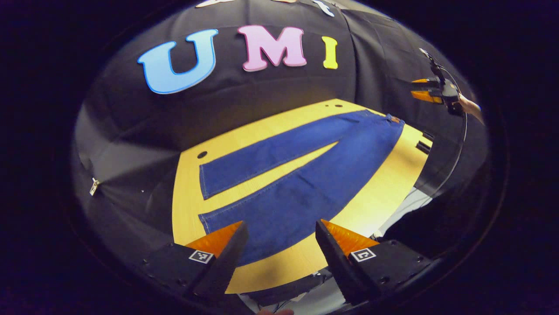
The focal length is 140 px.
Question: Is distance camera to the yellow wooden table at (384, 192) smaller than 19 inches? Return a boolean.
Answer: true

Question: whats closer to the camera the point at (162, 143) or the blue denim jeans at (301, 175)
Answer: blue denim jeans at (301, 175)

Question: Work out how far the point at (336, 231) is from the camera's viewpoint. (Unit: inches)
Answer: 4.2

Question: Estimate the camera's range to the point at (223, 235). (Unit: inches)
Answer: 4.0

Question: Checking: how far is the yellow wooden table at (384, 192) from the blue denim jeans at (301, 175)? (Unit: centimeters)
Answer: 23.8

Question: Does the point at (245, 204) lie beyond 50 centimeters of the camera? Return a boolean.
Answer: false

